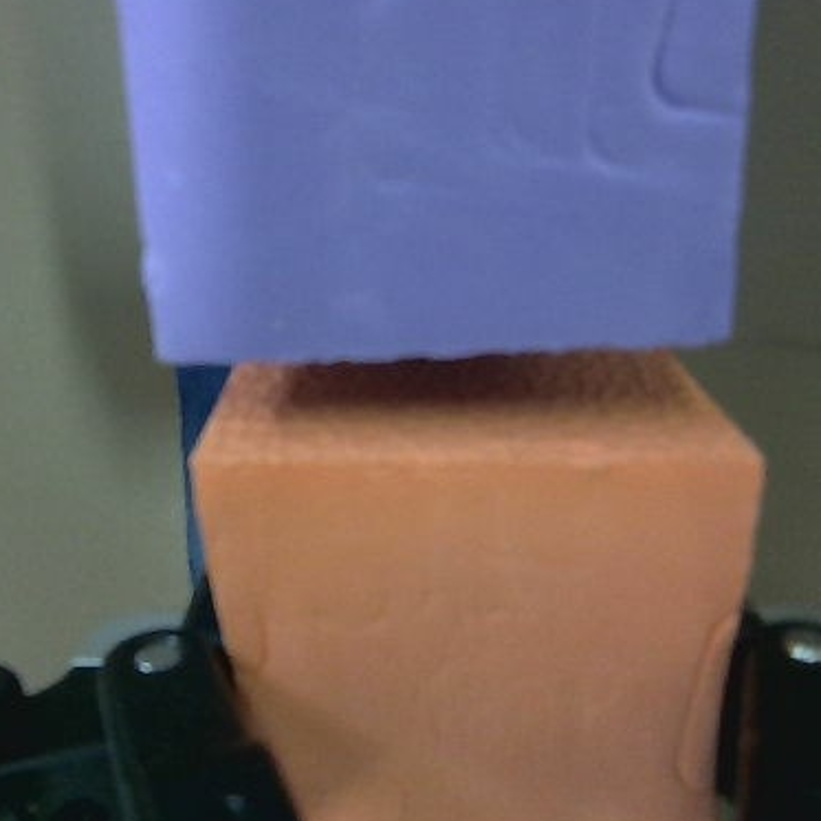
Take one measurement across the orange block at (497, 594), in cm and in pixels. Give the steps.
True span ≈ 5.5 cm
Edges: (214, 594), (745, 594)
Span in pixels = 745 − 214 = 531 px
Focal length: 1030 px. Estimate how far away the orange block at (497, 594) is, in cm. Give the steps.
Distance = focal length × true span ÷ span in pixels = 1030 × 5.5 ÷ 531 = 10.7 cm
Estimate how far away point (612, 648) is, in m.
0.110
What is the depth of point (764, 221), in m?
0.160
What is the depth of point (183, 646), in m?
0.108
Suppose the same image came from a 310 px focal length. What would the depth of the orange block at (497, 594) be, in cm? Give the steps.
Distance = focal length × true span ÷ span in pixels = 310 × 5.5 ÷ 531 = 3.2 cm
